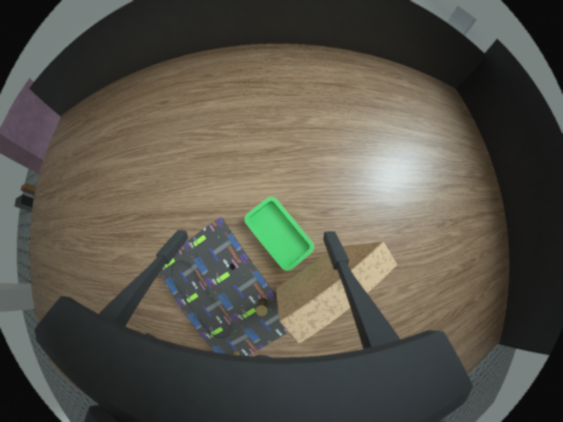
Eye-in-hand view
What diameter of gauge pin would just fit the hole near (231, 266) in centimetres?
1.0 cm

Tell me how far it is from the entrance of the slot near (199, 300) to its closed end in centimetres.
0.5 cm

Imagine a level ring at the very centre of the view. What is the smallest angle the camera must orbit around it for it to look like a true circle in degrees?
12°

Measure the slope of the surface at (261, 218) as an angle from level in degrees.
0°

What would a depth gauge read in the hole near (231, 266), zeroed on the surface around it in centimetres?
1.0 cm

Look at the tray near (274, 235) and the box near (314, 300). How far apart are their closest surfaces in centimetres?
1.2 cm

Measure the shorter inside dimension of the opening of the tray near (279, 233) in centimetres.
4.4 cm

